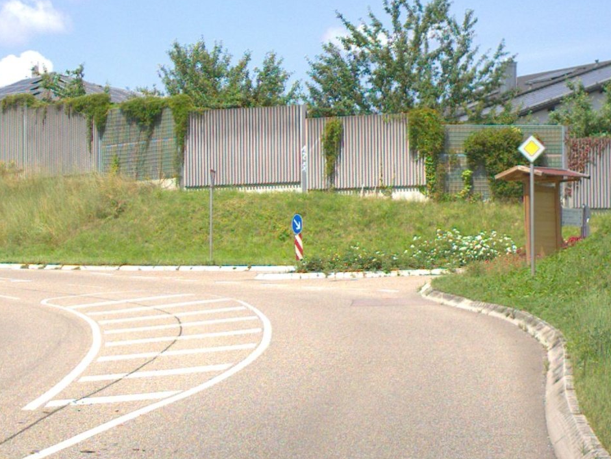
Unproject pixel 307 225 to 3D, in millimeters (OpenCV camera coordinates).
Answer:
(74, -125, 79740)

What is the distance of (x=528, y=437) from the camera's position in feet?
57.1

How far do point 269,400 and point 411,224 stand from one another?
59.1 metres

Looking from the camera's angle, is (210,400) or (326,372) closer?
(210,400)

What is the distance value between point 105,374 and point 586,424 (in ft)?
26.7

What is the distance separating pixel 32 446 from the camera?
16105 mm

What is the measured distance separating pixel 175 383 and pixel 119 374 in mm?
1553

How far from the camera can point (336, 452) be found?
16.1m

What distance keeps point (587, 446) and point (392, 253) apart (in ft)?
163

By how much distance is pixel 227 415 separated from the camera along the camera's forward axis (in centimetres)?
1904

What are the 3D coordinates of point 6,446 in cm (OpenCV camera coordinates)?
(-216, 156, 1604)

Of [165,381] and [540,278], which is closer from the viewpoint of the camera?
[165,381]

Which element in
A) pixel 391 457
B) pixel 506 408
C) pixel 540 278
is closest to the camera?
pixel 391 457

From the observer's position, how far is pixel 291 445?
16533 millimetres

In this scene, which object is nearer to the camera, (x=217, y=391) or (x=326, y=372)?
(x=217, y=391)

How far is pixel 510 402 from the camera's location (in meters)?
21.1

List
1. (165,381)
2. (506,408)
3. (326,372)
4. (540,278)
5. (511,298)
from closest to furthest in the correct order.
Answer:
(506,408) < (165,381) < (326,372) < (511,298) < (540,278)

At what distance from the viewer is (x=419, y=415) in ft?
63.3

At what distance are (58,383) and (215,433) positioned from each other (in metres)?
5.87

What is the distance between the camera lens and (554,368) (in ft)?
84.6

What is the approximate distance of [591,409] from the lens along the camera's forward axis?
18.2m

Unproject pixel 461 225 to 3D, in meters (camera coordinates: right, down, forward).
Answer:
(5.56, -0.12, 79.59)

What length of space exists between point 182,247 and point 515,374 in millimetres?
54934
